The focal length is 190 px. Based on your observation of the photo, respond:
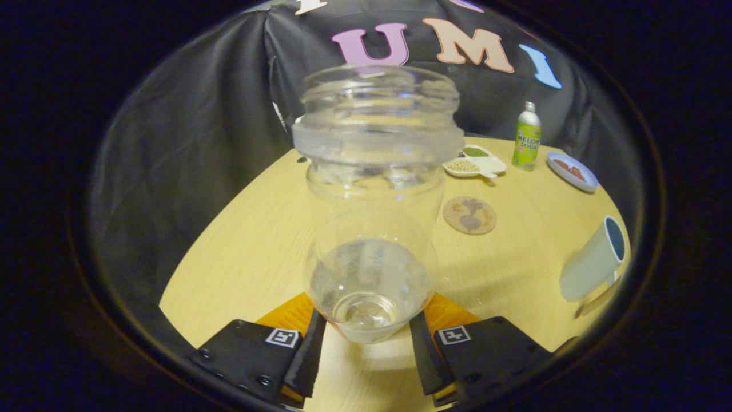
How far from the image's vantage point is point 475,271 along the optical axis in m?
0.177

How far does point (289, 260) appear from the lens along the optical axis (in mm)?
230

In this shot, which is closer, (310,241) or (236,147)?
(310,241)

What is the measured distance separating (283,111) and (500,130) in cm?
95.0

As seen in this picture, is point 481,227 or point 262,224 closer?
point 481,227

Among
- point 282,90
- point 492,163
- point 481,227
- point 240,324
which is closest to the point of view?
point 240,324

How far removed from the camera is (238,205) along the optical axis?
0.397m

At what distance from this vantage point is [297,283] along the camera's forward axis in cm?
19.8

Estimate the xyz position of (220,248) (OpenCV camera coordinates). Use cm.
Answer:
(-29.1, 7.8, 26.8)

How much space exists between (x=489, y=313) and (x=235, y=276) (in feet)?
1.081

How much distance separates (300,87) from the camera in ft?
1.864

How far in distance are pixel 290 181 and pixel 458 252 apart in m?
0.419

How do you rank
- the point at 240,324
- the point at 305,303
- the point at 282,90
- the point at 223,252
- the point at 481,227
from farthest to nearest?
1. the point at 282,90
2. the point at 223,252
3. the point at 481,227
4. the point at 305,303
5. the point at 240,324

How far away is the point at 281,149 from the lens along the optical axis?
0.693 metres

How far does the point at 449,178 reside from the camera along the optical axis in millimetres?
346

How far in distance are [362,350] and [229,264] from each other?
0.255m

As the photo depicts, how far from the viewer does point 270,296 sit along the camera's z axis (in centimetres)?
18.4

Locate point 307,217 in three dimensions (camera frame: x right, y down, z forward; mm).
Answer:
(-108, 7, 304)

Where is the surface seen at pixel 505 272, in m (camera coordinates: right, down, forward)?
(0.154, 0.078, 0.164)

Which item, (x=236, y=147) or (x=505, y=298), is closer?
(x=505, y=298)

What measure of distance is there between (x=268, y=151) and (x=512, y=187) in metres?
0.803

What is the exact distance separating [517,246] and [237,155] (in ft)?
2.576

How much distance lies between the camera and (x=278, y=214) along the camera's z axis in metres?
0.324
